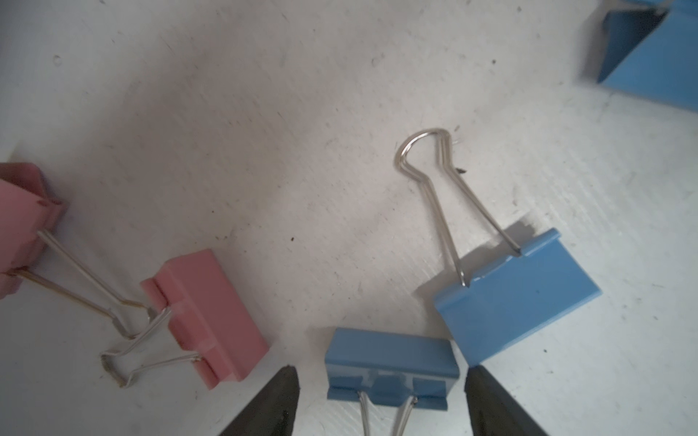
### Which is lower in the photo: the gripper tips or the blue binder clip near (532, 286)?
The gripper tips

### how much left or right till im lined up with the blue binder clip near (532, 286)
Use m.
Right 0.058 metres

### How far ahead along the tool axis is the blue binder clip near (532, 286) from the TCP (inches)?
0.4 inches

